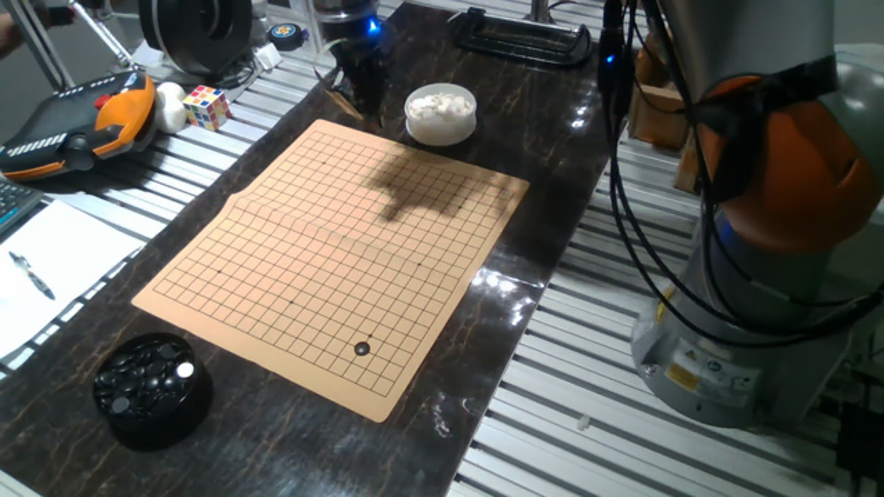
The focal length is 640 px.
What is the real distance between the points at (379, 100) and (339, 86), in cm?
8.3
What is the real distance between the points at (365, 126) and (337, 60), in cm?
11.0
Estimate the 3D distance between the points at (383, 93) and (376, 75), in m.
0.038
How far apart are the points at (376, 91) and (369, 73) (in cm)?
3.1
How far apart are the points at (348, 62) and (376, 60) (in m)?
0.049
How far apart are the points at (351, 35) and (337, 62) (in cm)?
4.7
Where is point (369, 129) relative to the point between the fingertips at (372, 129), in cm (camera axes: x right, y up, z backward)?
-0.2, -0.3, 1.8
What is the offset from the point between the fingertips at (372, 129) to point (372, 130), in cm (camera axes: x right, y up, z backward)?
0.2, -0.5, 1.7
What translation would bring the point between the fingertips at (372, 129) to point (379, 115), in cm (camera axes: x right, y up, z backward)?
1.2, 1.8, 1.3
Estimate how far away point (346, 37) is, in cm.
83.1
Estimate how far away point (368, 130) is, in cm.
93.7
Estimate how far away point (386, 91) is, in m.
0.939
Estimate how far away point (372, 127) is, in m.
0.937
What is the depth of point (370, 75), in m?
0.903
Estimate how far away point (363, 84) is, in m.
0.887
